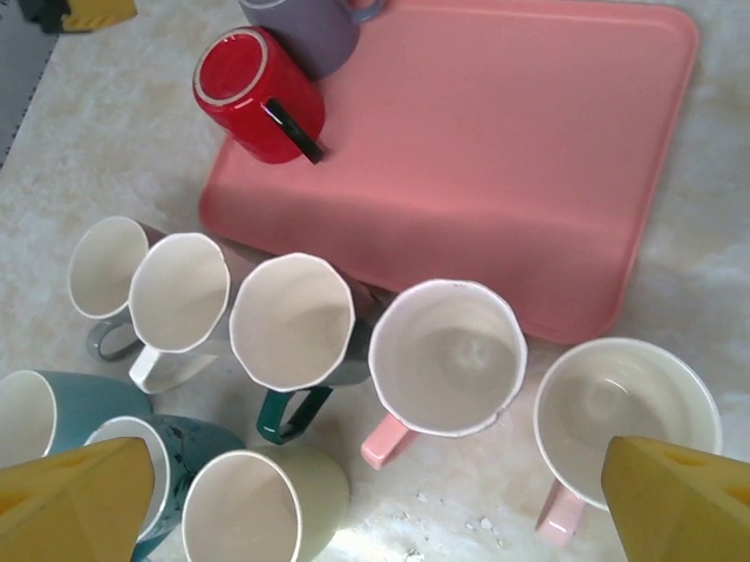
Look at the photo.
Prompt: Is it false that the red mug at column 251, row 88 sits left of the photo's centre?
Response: no

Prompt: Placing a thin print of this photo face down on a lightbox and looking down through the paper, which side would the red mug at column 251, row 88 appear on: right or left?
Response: right

